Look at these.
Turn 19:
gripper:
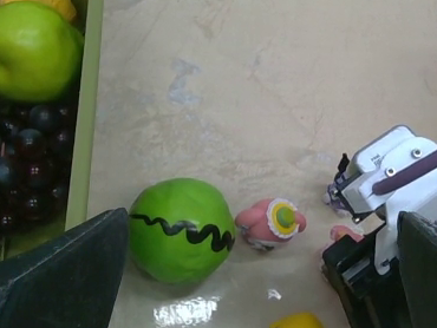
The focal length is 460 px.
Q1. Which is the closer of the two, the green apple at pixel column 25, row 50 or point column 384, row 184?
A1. I'd say point column 384, row 184.

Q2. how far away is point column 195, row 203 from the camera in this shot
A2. Approximately 340 mm.

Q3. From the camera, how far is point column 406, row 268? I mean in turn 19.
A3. Roughly 131 mm.

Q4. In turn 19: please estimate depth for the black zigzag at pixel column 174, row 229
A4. Somewhere near 329 mm.

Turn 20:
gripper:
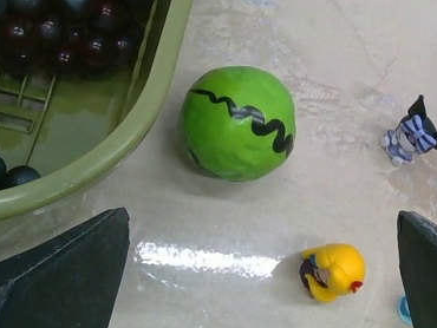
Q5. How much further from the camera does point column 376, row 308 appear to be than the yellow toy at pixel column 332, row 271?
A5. Point column 376, row 308 is 56 mm farther back.

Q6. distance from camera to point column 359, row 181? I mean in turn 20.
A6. I'd estimate 389 mm.

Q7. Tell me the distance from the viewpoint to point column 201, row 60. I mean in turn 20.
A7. Around 384 mm.

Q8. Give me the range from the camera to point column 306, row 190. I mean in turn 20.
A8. Looks like 373 mm.

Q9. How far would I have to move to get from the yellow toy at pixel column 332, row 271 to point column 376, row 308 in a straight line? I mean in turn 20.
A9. Roughly 87 mm in a straight line.

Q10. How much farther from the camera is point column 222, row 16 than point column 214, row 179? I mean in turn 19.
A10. About 91 mm.

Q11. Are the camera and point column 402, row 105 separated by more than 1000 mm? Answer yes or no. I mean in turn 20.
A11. no

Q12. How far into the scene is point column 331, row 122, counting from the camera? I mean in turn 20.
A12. 400 mm from the camera.

